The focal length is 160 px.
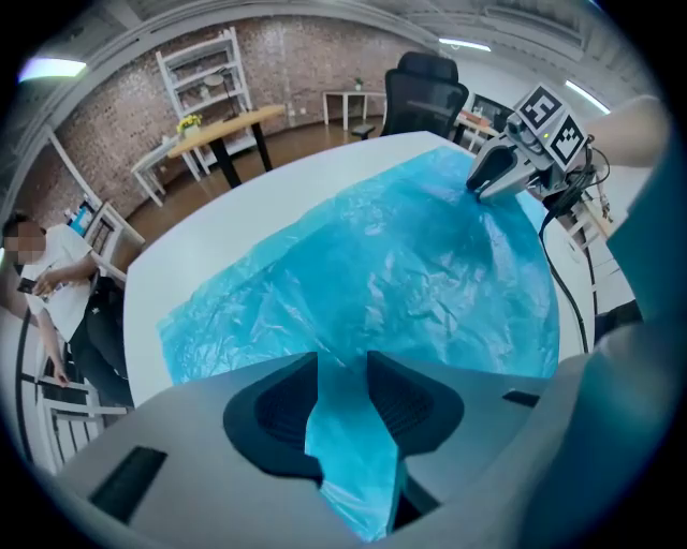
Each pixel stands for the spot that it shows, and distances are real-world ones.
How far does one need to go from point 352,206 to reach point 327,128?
368.2cm

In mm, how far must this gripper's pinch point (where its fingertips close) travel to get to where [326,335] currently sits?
20

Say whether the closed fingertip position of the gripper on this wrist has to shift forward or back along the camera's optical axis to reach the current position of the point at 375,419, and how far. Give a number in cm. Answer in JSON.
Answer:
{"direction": "back", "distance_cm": 2.3}

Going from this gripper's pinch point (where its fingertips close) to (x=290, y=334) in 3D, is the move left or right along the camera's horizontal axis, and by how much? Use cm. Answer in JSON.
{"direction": "left", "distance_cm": 4.6}

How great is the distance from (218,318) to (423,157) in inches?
16.86

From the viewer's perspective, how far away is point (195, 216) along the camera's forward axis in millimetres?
197

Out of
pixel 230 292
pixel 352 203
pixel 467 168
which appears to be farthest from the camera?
pixel 467 168

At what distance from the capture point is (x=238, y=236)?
172mm

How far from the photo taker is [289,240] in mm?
165

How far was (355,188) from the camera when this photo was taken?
8.30 inches

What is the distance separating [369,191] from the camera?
0.207 meters

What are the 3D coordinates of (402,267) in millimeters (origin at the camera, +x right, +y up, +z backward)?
(58, 3, -147)

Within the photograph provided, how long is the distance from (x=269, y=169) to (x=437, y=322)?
1.777m

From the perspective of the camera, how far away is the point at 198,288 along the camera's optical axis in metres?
0.138

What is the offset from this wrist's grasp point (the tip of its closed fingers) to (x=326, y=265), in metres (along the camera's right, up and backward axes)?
(-0.020, 0.058, -0.039)

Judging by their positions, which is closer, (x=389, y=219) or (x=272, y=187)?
(x=389, y=219)

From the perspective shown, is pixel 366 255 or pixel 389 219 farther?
pixel 389 219

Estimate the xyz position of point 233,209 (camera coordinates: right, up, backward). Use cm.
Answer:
(-15.1, 8.7, -19.8)

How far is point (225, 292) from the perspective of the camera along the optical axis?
0.444 ft

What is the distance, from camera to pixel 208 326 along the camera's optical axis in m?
0.117

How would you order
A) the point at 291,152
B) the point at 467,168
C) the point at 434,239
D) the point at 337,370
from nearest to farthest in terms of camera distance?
the point at 337,370 < the point at 434,239 < the point at 467,168 < the point at 291,152

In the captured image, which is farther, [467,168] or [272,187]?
[467,168]

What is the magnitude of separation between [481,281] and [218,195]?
2.296m

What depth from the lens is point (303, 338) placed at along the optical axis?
117 mm

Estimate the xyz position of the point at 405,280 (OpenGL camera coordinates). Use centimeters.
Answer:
(5.9, -0.9, -14.0)

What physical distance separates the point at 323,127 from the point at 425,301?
3.930m

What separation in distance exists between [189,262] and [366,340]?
21.7cm
